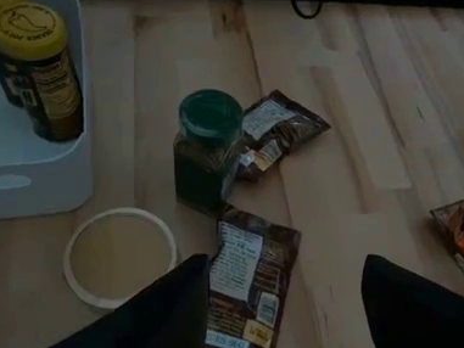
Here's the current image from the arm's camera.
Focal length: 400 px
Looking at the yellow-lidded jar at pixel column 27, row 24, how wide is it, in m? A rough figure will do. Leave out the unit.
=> 0.04
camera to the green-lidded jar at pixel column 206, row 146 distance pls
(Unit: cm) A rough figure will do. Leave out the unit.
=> 28
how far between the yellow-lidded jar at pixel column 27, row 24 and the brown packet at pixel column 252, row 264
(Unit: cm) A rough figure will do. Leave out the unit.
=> 24
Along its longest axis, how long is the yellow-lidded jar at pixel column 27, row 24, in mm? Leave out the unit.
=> 114
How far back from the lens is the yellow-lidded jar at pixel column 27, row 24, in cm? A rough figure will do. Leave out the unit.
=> 28
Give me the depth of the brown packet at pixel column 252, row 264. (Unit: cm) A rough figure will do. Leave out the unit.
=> 32
